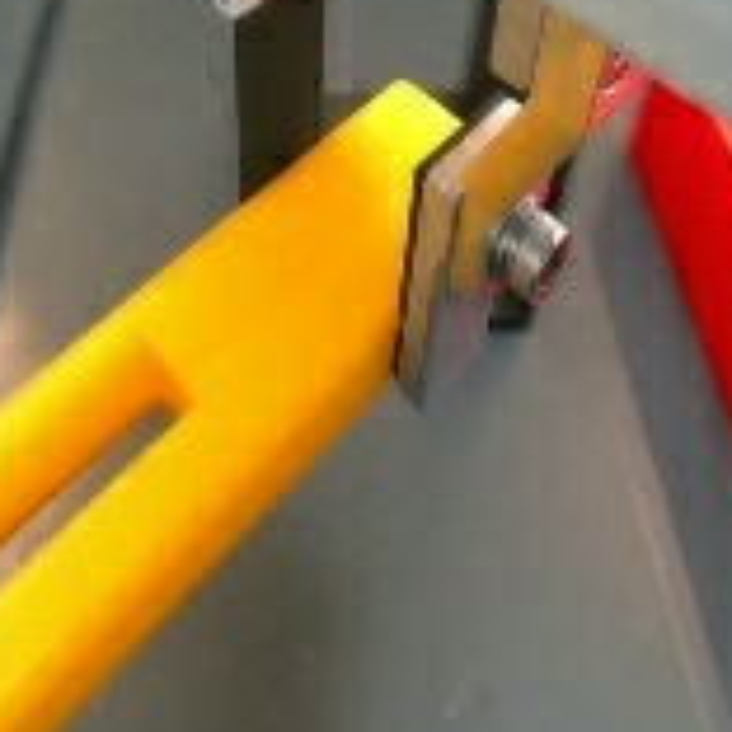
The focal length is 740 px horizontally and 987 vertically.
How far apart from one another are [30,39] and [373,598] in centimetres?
28.7

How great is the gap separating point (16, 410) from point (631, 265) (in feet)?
0.908

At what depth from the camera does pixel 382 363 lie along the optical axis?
13.1 centimetres

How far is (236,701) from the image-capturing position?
213 mm

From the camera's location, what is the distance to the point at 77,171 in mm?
334

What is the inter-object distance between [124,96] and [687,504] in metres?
0.292

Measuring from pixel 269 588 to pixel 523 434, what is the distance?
0.343ft

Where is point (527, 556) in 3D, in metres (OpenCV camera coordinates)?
(0.054, 0.048, 0.249)

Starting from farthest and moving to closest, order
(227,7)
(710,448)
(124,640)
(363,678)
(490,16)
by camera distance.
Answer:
(490,16) > (710,448) > (363,678) > (227,7) > (124,640)

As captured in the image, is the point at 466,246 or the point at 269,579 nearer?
the point at 466,246

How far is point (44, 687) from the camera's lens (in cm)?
9.5

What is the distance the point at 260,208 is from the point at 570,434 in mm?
172

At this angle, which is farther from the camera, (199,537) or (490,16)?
(490,16)

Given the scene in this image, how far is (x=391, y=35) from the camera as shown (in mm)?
417

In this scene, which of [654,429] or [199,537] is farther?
[654,429]

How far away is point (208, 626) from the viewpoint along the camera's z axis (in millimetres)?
224

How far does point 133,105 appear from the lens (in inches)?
14.38

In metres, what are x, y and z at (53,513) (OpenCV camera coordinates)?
(-0.106, 0.037, 0.239)

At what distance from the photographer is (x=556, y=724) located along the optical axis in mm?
219

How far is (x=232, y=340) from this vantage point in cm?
12.5

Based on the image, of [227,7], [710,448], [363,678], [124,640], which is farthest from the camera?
[710,448]

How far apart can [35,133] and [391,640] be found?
25.4 cm

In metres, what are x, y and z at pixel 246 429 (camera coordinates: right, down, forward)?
(-0.019, 0.008, 0.117)
